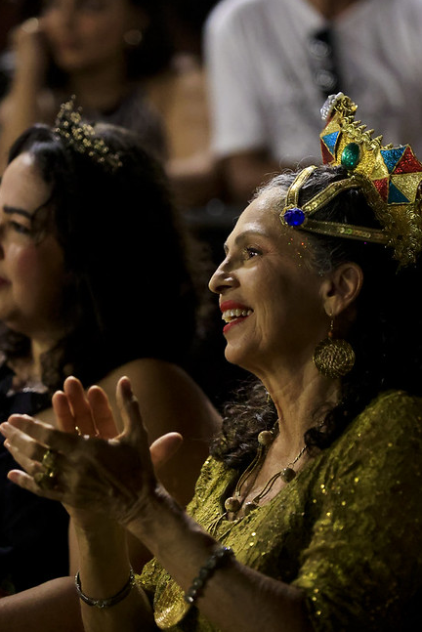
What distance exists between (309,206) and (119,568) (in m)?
0.66

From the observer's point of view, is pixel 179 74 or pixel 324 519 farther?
pixel 179 74

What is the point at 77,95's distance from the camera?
28.1ft

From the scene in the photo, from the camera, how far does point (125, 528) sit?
353cm

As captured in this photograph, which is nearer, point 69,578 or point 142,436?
point 142,436

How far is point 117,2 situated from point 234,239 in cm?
505

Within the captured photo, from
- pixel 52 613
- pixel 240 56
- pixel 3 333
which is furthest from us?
pixel 240 56

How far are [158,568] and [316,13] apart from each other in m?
4.52

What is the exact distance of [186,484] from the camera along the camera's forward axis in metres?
4.59

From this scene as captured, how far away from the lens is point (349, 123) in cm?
386

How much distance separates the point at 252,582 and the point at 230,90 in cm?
534

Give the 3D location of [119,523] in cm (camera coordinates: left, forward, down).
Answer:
(13, 327, 30)

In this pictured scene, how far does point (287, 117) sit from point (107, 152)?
122 inches

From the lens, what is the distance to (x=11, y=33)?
32.5 ft

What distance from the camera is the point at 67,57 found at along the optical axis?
8623 millimetres

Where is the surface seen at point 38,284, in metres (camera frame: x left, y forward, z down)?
(0.38, 4.92, -0.07)

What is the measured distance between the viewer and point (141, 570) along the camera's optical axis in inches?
168

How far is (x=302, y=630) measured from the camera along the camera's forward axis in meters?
3.07

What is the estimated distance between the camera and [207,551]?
3154 mm

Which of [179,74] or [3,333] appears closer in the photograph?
[3,333]

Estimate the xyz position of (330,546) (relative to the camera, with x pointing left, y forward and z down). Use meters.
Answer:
(-0.17, 3.16, 0.32)

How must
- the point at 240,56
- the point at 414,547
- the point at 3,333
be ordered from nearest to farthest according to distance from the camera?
1. the point at 414,547
2. the point at 3,333
3. the point at 240,56

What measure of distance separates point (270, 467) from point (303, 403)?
18 cm
